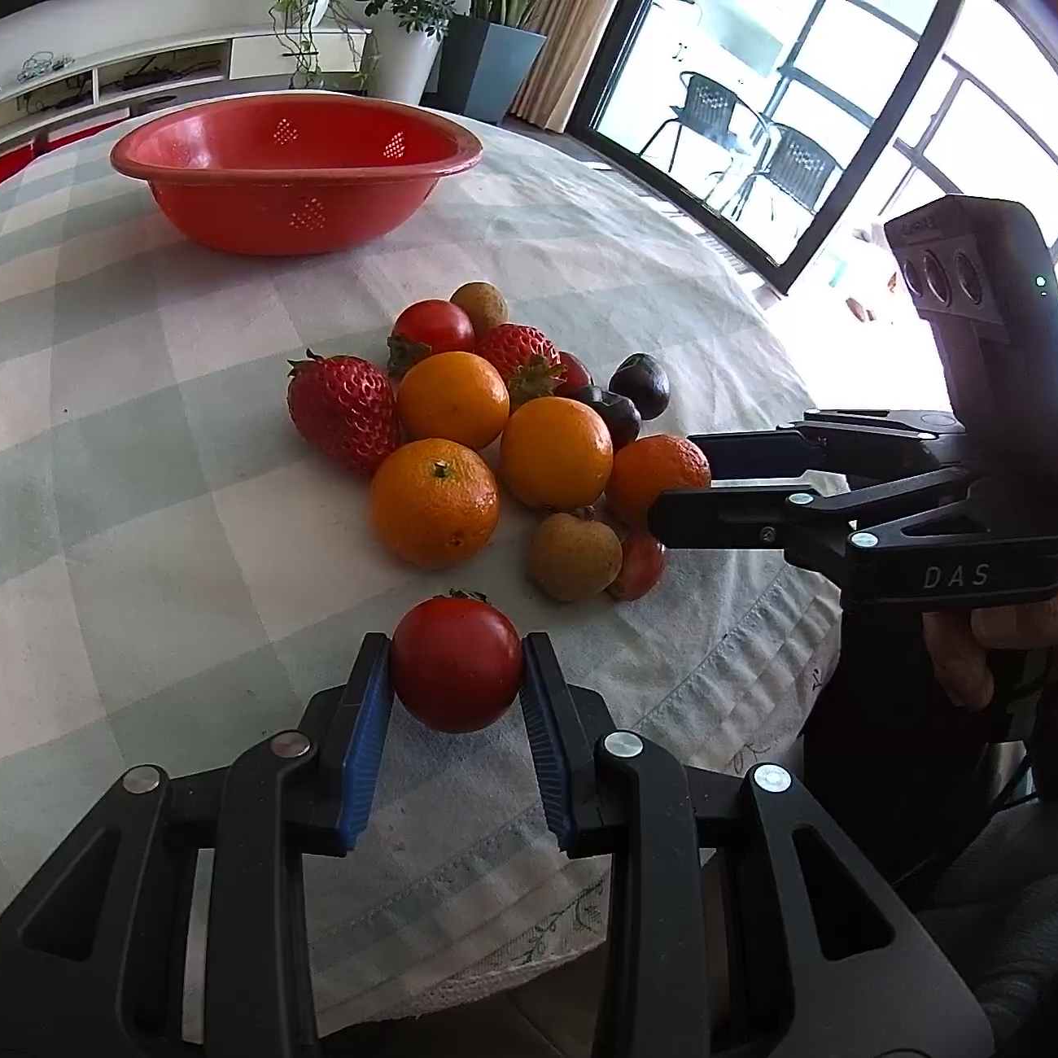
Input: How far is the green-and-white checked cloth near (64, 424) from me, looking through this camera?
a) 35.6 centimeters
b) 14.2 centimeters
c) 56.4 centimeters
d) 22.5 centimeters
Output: b)
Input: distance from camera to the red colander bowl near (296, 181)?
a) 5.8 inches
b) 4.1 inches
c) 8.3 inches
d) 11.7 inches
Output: a)
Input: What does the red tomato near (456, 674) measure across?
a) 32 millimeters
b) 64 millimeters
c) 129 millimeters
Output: a)
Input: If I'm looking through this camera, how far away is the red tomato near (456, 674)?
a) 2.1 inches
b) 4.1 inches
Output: b)
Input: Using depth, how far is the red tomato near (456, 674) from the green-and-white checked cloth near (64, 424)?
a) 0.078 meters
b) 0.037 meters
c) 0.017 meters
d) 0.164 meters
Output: d)
